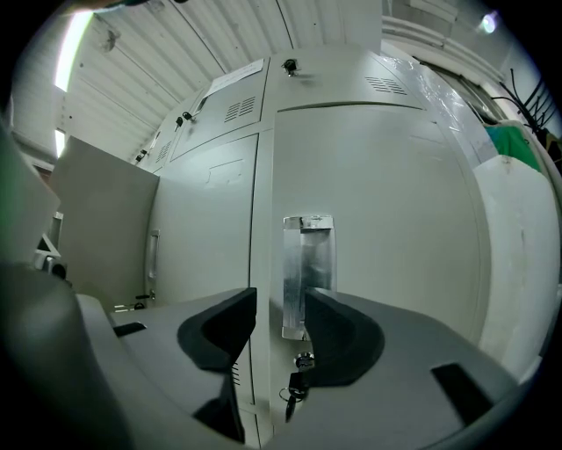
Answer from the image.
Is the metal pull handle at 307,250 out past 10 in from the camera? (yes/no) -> No.
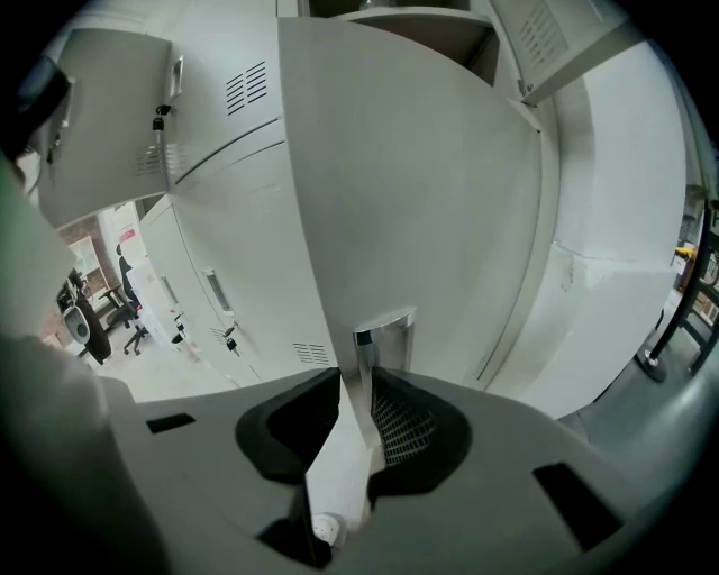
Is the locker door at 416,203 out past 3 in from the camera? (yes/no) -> Yes.
